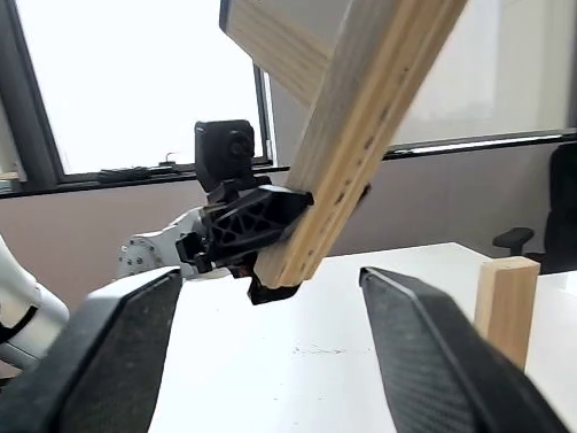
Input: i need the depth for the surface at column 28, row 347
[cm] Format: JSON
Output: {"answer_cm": 30.6}
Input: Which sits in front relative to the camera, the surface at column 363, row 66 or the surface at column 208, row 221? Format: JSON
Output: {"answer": "surface at column 363, row 66"}
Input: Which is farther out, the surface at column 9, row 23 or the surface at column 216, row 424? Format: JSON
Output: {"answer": "surface at column 9, row 23"}
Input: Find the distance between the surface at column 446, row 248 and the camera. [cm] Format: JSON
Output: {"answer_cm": 89.7}
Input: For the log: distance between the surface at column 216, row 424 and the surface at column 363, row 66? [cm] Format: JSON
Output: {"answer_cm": 41.8}
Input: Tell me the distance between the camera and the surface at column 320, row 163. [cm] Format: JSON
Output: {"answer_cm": 18.4}
